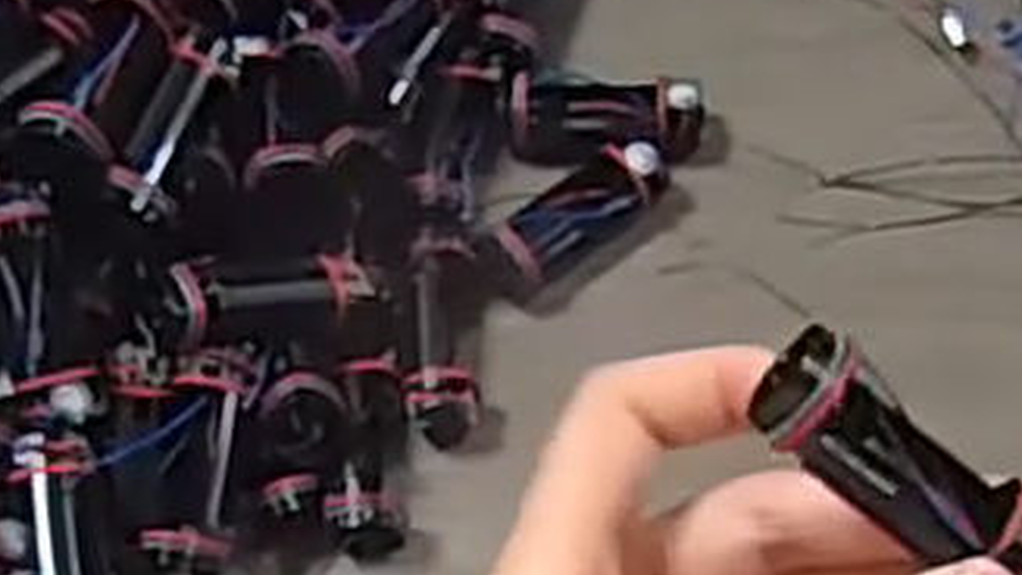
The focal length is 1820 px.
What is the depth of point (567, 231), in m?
0.42
